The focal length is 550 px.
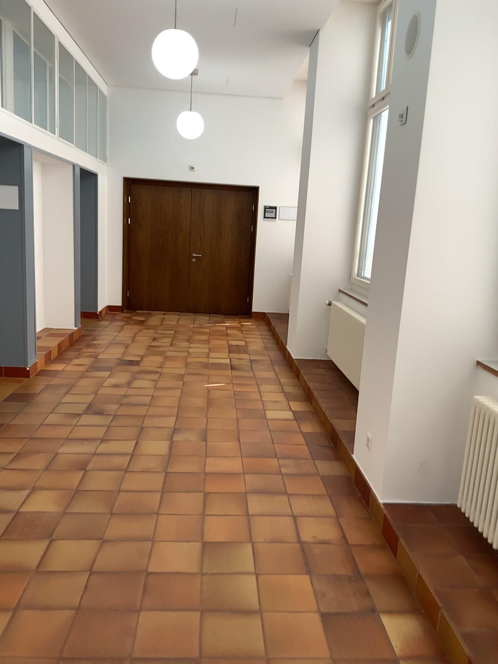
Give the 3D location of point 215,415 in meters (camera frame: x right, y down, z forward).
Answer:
(-0.27, 0.74, 4.52)

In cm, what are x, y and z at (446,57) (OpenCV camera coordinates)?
(96, -130, 266)

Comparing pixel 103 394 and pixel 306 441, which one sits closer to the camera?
pixel 306 441

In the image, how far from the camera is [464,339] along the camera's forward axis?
294 centimetres

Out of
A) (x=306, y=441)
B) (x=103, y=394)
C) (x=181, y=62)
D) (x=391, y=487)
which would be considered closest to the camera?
(x=391, y=487)

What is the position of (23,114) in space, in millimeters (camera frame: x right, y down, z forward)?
(-1938, -1816, 4738)

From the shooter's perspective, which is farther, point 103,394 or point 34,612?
point 103,394

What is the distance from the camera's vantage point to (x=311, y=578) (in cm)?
251

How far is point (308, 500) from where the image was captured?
322 cm

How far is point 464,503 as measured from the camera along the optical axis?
2.81 meters

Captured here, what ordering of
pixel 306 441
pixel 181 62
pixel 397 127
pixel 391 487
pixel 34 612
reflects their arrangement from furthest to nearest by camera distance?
pixel 181 62 → pixel 306 441 → pixel 391 487 → pixel 397 127 → pixel 34 612

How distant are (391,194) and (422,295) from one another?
1.99 ft

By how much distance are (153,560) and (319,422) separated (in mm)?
2153

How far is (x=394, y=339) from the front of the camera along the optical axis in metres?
2.93

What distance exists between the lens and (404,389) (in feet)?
9.71

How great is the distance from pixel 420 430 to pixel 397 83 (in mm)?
1860

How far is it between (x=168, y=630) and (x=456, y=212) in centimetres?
234

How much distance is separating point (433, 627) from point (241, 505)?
1.20m

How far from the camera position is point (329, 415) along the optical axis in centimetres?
457

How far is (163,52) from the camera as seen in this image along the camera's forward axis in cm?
438

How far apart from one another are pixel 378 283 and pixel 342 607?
5.75 ft

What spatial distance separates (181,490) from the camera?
3248 mm

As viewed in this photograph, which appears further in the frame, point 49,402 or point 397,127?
point 49,402
